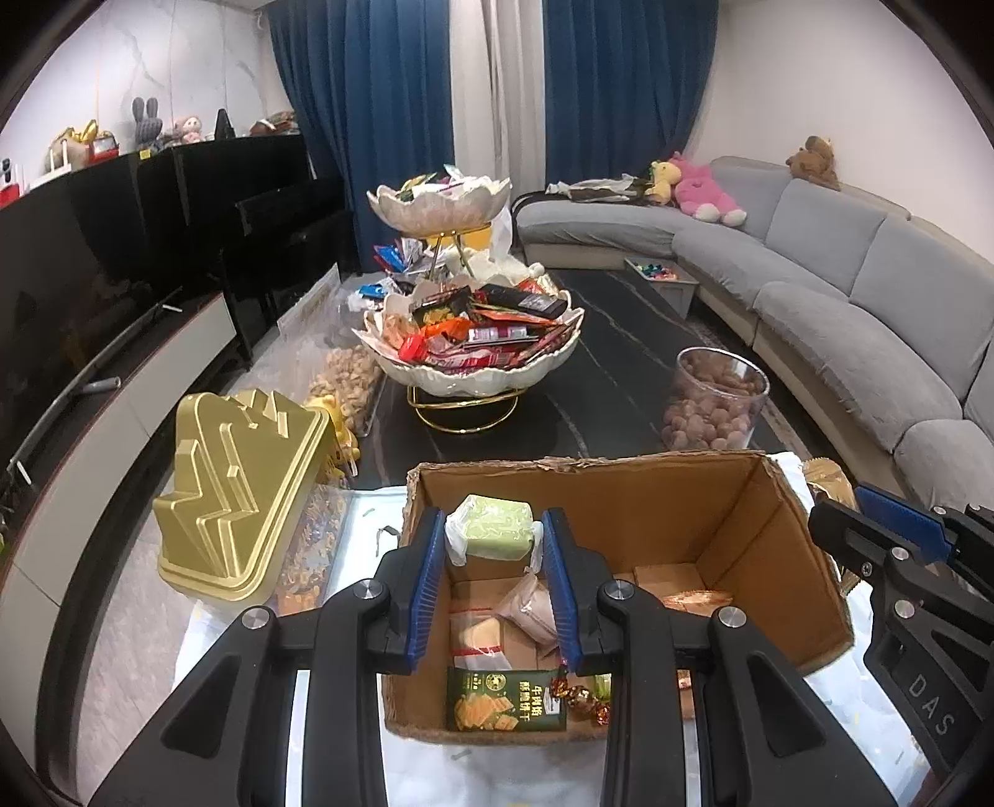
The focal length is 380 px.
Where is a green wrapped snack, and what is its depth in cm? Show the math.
Position in the image: (493, 528)
Edge pixels: (490, 498), (496, 560)
Size in the image = √((496 − 490)² + (560 − 498)²) = 62 px
Physical size ≈ 2.0 cm
Depth = focal length × physical size / size in the image = 380 × 2.0 / 62 = 12.3 cm
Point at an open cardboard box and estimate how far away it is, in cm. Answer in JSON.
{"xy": [801, 589], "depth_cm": 15.8}
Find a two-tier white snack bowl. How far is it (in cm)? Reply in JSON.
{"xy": [474, 378], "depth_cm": 37.8}
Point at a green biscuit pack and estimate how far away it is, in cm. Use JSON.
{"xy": [505, 708], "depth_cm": 21.1}
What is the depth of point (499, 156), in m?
1.950
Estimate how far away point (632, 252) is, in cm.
164.2
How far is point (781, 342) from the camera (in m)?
0.934
